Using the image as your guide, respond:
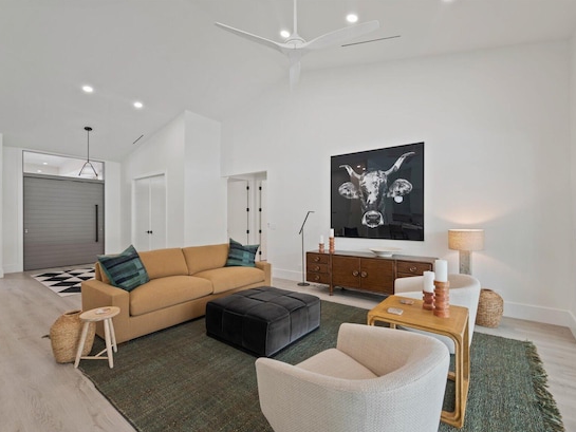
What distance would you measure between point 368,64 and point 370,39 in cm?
82

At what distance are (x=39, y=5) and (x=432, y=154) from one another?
205 inches

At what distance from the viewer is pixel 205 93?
5562 millimetres

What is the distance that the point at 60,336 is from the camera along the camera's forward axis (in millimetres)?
2361

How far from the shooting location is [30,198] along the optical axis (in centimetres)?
674

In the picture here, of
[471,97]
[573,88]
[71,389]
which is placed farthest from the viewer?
[471,97]

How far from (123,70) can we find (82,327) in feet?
13.3

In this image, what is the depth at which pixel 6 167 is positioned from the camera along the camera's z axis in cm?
635

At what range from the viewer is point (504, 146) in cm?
356

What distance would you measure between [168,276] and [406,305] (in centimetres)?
276

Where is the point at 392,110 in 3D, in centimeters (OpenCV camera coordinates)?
(158, -159, 438)

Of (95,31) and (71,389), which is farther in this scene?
(95,31)

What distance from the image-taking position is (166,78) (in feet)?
16.3

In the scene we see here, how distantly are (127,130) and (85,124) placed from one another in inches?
30.8

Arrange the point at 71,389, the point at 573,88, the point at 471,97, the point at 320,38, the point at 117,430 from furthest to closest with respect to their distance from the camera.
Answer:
the point at 471,97 > the point at 573,88 > the point at 320,38 > the point at 71,389 > the point at 117,430

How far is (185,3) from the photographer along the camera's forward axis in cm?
358

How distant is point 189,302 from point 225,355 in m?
0.96

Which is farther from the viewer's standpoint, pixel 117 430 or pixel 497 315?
pixel 497 315

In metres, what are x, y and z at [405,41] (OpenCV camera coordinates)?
(1.51, -2.25, 3.76)

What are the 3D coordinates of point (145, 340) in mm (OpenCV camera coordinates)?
(-1420, 1243, 2829)

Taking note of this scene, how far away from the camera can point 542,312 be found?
3372mm

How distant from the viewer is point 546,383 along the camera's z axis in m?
2.14
